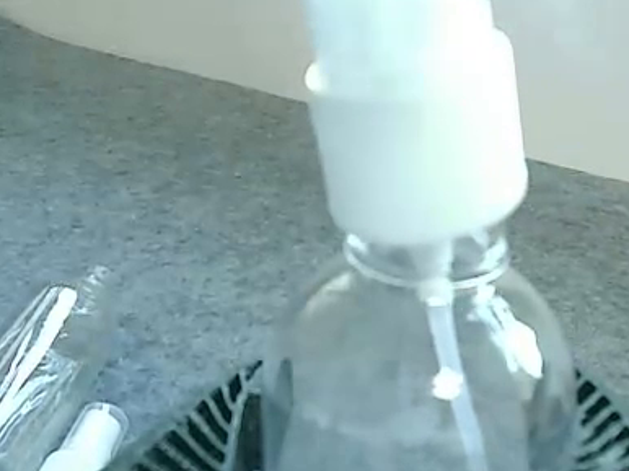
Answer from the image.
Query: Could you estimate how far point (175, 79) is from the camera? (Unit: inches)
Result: Approximately 22.9 in.
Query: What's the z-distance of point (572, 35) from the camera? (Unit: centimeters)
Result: Approximately 42.2 cm.
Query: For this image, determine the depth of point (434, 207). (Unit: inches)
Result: Approximately 3.0 in.
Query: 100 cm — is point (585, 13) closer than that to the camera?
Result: Yes.
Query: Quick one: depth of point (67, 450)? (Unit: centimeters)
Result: Approximately 25.3 cm.
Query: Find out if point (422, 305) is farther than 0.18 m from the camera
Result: No.
